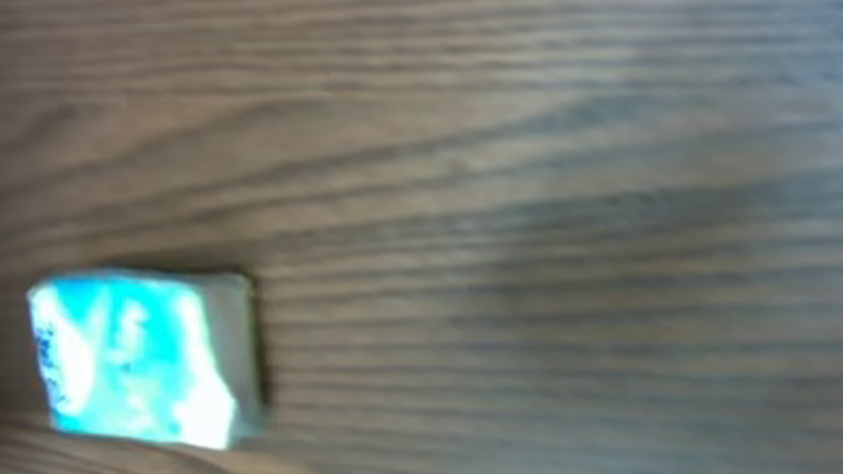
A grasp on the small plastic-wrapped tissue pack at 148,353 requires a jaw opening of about 7 cm.
